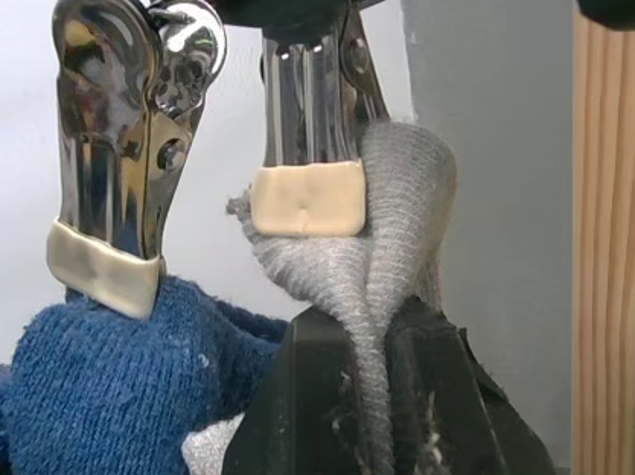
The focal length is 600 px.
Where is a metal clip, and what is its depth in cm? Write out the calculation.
Location: (325, 98)
Opposite edges: (313, 235), (329, 26)
Size in the image = sqrt((329 - 313)^2 + (235 - 26)^2) = 210 px
Physical size: about 3.5 cm
Distance from the camera = focal length * physical size / size in the image = 600 * 3.5 / 210 = 10.0 cm
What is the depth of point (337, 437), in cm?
6.5
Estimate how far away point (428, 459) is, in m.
0.06
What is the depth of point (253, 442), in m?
0.07
